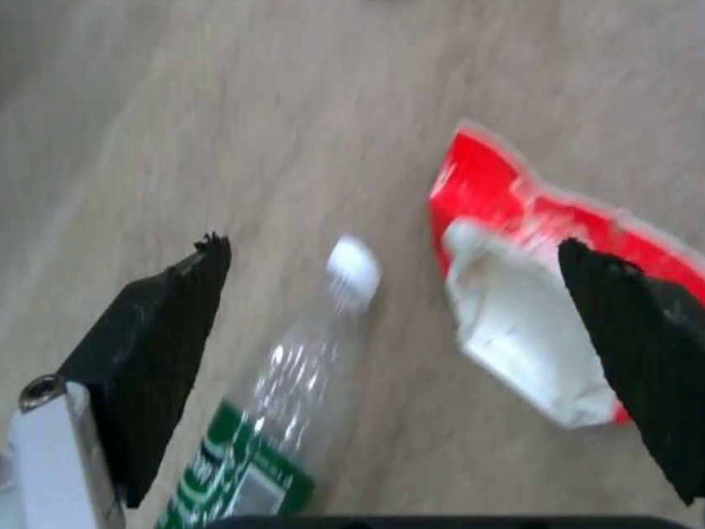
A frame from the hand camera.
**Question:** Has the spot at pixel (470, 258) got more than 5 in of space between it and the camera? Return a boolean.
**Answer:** true

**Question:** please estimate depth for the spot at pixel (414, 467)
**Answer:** 22.9 cm

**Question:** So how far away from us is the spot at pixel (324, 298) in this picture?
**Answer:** 23.6 cm

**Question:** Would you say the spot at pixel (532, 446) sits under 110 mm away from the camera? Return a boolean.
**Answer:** false

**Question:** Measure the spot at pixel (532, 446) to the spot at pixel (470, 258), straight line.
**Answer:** 8.6 cm

